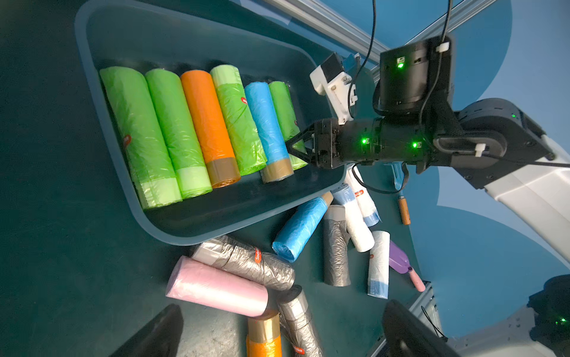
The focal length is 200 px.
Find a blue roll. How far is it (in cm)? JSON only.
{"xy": [294, 236], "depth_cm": 32.5}
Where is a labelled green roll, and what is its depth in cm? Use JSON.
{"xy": [165, 84], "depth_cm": 24.2}
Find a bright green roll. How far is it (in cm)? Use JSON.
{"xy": [278, 87], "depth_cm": 34.4}
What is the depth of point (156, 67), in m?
0.272
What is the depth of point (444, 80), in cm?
19.4
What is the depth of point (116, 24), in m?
0.208
